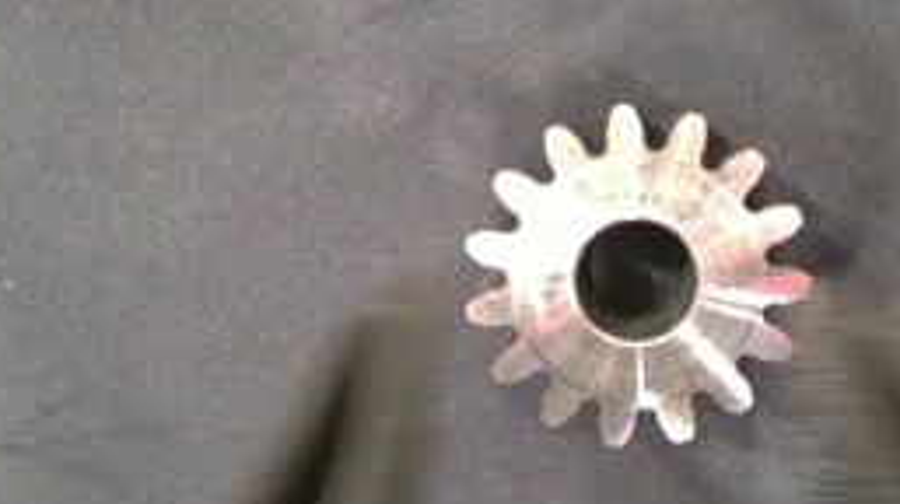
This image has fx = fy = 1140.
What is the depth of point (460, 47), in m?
0.158
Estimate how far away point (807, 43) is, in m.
0.155
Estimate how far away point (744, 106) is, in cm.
15.7
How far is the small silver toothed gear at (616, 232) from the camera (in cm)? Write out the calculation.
Real size ≈ 3.7 cm
Edges: (565, 130), (695, 389)
Apparent size = sqrt((695 - 565)^2 + (389 - 130)^2) = 290 px
Depth = focal length * real size / apparent size = 1140 * 3.7 / 290 = 14.5 cm
